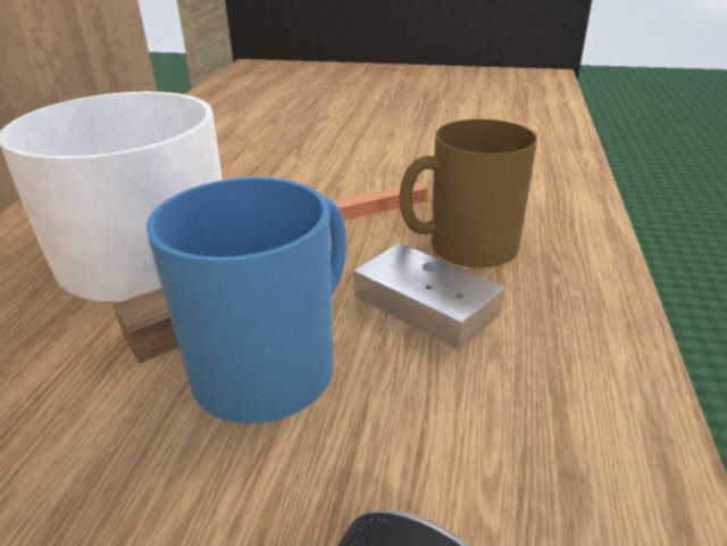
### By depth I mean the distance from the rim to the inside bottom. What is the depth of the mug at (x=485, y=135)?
About 4 inches.

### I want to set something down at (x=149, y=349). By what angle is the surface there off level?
About 90 degrees.

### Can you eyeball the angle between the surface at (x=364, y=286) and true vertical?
About 0 degrees.

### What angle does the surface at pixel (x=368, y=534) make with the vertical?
About 57 degrees.

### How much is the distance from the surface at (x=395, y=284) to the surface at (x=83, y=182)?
About 8 inches.

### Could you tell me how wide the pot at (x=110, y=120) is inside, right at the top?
About 5 inches.

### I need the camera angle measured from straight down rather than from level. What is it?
About 57 degrees.

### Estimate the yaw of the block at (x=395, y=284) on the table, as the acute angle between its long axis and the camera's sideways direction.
About 42 degrees.

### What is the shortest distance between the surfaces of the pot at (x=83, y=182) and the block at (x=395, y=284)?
About 5 inches.

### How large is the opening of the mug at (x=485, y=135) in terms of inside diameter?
About 3 inches.

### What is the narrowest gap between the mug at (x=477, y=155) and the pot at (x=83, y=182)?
About 5 inches.

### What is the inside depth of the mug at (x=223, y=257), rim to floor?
About 4 inches.

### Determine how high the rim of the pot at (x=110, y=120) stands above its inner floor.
About 4 inches.

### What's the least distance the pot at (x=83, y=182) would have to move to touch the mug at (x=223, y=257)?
About 3 inches.

